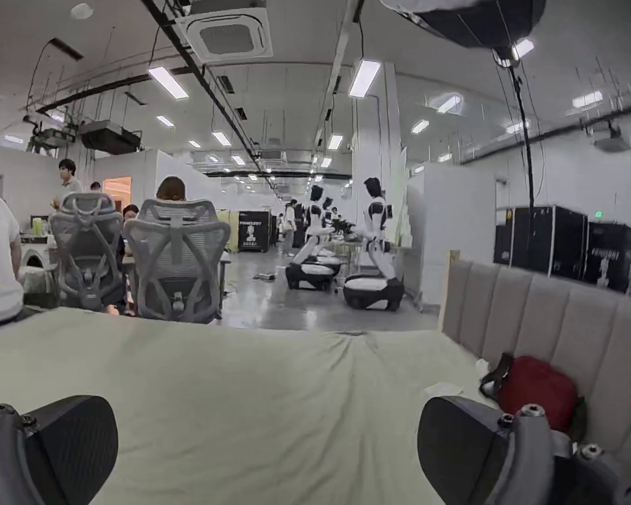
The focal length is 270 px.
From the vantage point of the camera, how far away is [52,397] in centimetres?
38.9

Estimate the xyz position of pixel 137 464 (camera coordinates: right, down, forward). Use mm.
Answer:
(-312, 397, 317)

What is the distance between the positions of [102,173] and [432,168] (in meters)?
7.939

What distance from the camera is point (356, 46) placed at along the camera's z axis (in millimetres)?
4743

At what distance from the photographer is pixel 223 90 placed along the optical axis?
637.5 centimetres

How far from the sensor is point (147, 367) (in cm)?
66.8

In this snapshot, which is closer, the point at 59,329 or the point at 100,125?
the point at 59,329

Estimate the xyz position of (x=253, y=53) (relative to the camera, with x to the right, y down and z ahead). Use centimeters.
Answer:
(-69.8, -263.1, 287.7)

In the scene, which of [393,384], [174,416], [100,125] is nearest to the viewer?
[174,416]

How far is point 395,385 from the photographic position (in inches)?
28.29

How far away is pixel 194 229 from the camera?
1112mm

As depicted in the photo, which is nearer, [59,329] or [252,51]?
[59,329]

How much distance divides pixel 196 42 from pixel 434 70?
212.78 inches

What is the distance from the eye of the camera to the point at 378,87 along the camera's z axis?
562.1 centimetres

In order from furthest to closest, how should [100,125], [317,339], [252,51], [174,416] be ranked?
[100,125]
[252,51]
[317,339]
[174,416]

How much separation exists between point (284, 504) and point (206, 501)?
129mm

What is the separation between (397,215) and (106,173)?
7.433 metres

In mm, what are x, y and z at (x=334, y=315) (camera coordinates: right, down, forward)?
(207, 665, 2842)

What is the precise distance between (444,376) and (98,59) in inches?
296.50

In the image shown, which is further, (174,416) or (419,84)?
(419,84)

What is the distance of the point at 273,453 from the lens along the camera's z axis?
43.4 centimetres

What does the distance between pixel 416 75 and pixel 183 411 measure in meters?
7.565

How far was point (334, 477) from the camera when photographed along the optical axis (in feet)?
1.254
